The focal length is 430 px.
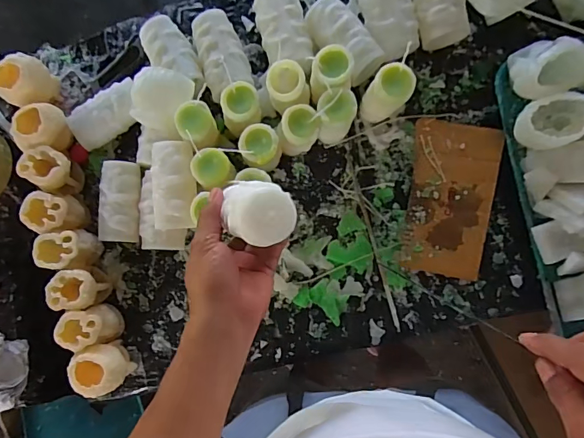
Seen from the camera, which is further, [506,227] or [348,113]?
[506,227]

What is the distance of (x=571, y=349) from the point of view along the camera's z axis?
0.320 m

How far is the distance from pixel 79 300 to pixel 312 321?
0.351 m

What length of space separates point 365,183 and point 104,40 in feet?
1.608

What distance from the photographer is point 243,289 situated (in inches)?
15.51

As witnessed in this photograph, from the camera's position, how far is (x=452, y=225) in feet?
2.187

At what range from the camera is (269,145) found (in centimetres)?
59.6

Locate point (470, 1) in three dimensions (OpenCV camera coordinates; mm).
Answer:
(249, -306, 689)

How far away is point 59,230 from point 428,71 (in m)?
0.610

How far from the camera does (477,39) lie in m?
0.711

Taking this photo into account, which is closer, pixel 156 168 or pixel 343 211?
pixel 156 168

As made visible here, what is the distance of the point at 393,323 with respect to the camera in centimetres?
65.3

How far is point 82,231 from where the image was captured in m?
0.651

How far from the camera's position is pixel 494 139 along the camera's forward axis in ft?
2.252

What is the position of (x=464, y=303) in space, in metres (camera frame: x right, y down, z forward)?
(0.247, 0.125, 0.658)

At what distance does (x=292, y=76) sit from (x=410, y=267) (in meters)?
0.320

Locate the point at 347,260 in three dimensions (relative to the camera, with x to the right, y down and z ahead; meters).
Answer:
(0.081, 0.065, 0.671)

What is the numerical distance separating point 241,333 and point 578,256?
483mm

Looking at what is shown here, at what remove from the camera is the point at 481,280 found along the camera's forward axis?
66.0 centimetres

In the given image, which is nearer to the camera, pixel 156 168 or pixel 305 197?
pixel 156 168

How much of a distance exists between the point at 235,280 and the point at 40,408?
1152mm
